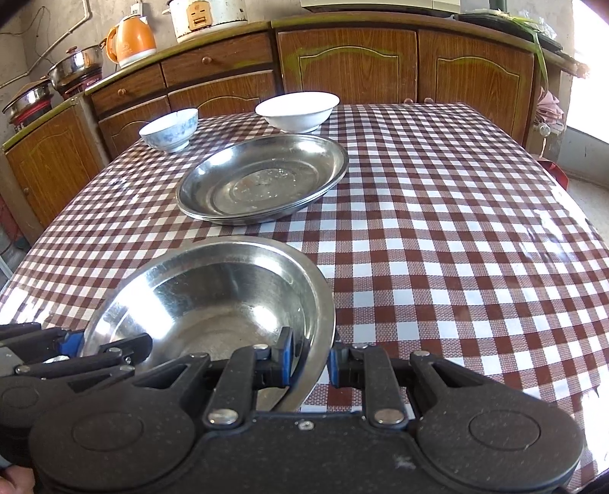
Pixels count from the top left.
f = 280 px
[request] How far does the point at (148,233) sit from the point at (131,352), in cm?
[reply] 22.3 cm.
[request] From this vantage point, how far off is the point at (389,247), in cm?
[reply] 24.4 cm.
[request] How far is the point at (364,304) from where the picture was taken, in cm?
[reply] 20.7 cm.
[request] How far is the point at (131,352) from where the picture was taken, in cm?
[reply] 13.6 cm.
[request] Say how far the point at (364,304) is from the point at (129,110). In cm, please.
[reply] 104.8 cm.
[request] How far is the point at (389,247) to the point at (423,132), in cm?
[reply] 33.6 cm.
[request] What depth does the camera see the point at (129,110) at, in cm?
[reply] 75.6 cm.
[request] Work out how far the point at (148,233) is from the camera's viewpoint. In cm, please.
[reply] 31.6 cm.
